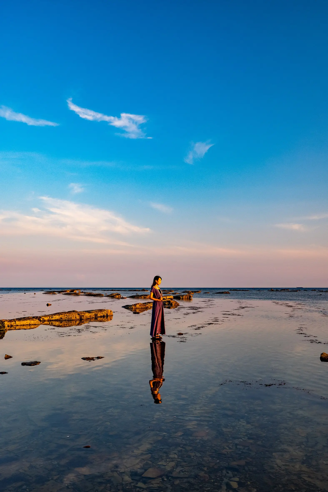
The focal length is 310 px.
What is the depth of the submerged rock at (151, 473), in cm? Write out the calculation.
Endpoints: (143, 472), (164, 472)
Real size ≈ 28.2 cm
Apparent size = 164 - 143 = 21 px
Distance from the camera = focal length * real size / apparent size = 310 * 28.2 / 21 = 416.3 cm
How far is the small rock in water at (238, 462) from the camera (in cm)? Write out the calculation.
Endpoints: (229, 463), (245, 463)
Real size ≈ 22.2 cm
Apparent size = 245 - 229 = 16 px
Distance from the camera = focal length * real size / apparent size = 310 * 22.2 / 16 = 430.1 cm
